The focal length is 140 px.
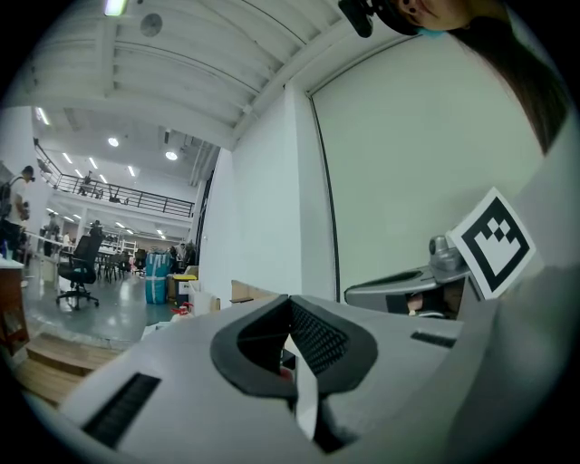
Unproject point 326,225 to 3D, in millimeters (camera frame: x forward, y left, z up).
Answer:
(673, -188, 24)

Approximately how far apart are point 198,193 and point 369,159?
285.46 inches

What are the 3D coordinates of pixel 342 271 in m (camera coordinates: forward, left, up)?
(0.602, -0.247, -0.195)

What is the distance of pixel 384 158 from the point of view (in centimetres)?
52.2

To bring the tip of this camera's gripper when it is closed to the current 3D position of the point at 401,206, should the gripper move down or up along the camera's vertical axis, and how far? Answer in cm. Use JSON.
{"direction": "up", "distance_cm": 14.9}

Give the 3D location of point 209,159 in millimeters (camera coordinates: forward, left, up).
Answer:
(4898, 3344, 2990)

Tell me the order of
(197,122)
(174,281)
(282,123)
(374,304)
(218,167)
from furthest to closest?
(218,167)
(174,281)
(197,122)
(282,123)
(374,304)

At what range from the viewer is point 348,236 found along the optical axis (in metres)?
0.610

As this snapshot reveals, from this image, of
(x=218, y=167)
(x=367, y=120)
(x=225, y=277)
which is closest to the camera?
(x=367, y=120)

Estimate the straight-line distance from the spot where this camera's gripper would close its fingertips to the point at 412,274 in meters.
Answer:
0.147

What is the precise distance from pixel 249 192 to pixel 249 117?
116.4 cm

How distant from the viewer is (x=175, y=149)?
14.230 feet

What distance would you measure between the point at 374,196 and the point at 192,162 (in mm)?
7488

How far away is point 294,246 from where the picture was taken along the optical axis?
20.83 inches

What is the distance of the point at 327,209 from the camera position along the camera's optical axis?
2.304ft

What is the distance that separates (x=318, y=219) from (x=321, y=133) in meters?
0.670

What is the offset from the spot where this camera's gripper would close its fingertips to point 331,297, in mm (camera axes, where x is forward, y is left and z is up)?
(479, -189, -266)

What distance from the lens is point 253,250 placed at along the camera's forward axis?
2.641ft

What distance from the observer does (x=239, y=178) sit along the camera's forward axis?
50.34 inches

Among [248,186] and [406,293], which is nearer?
[406,293]

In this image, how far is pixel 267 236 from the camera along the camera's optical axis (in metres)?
0.707

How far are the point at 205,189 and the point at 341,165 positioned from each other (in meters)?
7.109

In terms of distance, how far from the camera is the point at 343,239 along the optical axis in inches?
24.59

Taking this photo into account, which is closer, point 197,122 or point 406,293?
point 406,293

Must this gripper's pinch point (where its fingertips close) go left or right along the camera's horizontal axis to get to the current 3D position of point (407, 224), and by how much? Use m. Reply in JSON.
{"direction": "right", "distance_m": 0.447}

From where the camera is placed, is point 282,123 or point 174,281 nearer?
point 282,123

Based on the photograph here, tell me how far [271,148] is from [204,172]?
255.08 inches
